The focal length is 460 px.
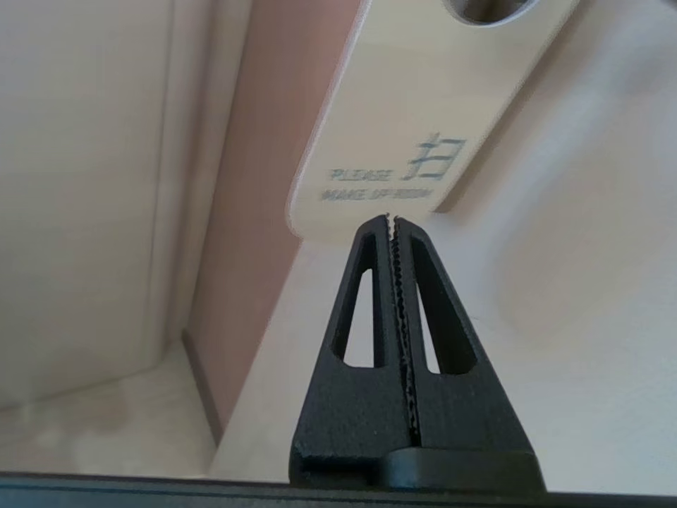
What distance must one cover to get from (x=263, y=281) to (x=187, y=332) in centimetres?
46.7

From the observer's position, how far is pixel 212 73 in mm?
622

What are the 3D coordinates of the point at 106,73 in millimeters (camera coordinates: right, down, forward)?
(-257, -201, 506)

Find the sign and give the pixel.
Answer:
(400,133)

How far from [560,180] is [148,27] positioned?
46.5 centimetres

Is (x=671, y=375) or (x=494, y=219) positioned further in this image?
(x=494, y=219)

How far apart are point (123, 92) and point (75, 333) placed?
47.6 centimetres

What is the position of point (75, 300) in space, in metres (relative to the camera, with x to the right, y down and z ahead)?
(-0.430, 0.076, 0.745)

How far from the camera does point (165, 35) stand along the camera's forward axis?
0.506 m

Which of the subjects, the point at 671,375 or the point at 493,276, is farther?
the point at 493,276

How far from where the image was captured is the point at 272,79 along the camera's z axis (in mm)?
570

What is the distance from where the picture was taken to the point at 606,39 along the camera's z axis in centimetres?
19.0

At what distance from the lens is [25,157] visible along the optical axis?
53.1cm

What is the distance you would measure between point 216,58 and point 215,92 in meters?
0.055

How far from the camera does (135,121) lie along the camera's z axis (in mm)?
563

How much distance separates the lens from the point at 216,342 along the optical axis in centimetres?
88.3

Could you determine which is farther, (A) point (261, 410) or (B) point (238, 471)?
(B) point (238, 471)

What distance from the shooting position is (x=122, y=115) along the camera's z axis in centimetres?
54.9
